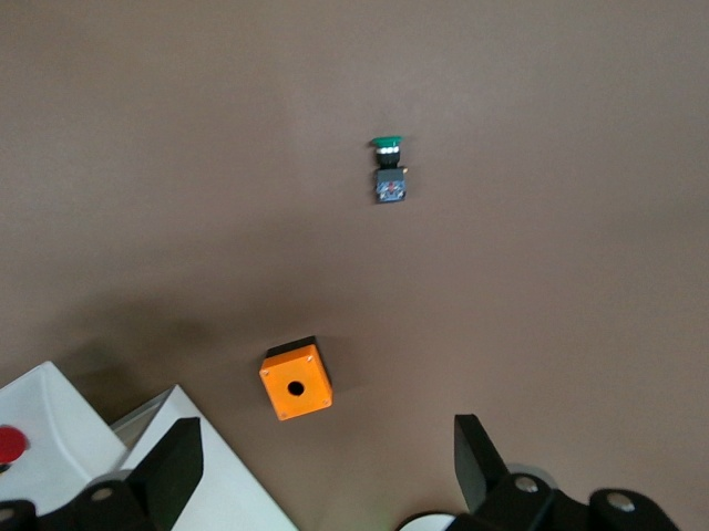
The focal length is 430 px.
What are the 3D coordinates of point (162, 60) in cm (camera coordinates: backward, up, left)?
(-50.3, 24.6, 23.1)

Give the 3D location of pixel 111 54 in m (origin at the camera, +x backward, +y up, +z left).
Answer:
(-0.500, 0.251, 0.289)

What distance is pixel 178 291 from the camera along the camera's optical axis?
577 millimetres

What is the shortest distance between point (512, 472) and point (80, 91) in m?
0.606

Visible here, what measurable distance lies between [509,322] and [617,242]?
0.591 ft

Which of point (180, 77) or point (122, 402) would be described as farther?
point (122, 402)

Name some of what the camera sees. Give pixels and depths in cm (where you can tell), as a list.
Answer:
- red button [9, 446]
- cabinet [212, 487]: 55.0 cm

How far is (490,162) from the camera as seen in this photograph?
21.44 inches

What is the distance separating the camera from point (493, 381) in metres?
0.626

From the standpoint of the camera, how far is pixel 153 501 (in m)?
0.116

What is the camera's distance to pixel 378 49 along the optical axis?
50.7cm

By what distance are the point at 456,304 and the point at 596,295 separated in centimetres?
19.8

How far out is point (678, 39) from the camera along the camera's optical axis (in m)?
0.513

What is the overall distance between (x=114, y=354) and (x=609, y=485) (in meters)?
0.784

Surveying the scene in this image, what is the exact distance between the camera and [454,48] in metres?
0.509

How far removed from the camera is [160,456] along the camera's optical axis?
119 mm

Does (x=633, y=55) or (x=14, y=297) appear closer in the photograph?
(x=633, y=55)

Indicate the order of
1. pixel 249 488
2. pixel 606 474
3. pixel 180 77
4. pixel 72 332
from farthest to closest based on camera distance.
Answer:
pixel 606 474 > pixel 249 488 > pixel 72 332 > pixel 180 77
